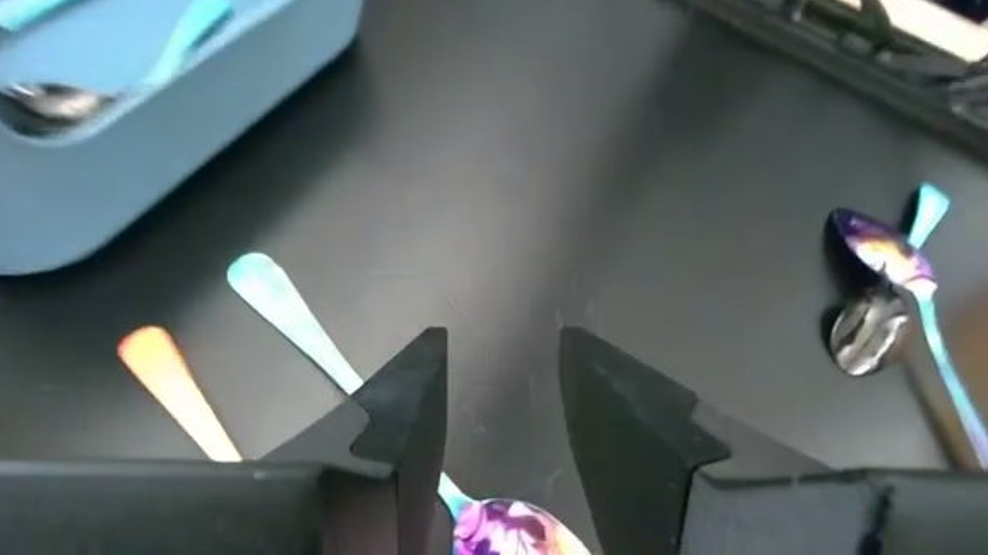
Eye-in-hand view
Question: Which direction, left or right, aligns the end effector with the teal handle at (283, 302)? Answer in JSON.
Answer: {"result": "left"}

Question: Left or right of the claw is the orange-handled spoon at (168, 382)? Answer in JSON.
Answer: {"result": "left"}

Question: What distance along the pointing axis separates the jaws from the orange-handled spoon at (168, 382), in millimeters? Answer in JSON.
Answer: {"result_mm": 84}

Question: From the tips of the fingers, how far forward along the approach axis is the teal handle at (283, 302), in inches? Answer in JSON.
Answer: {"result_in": 4.8}

